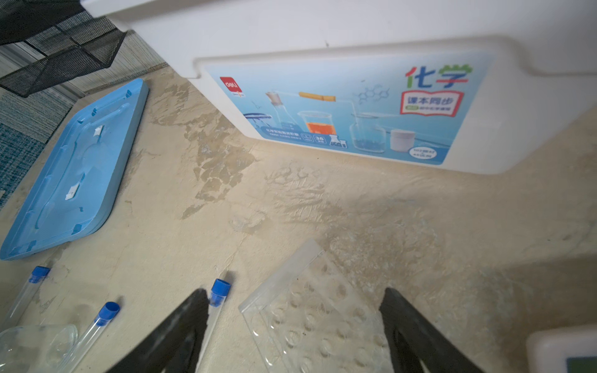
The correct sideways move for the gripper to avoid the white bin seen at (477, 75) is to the left.
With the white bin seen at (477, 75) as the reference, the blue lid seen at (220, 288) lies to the left in the picture.
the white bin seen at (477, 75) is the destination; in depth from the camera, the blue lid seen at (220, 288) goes closer
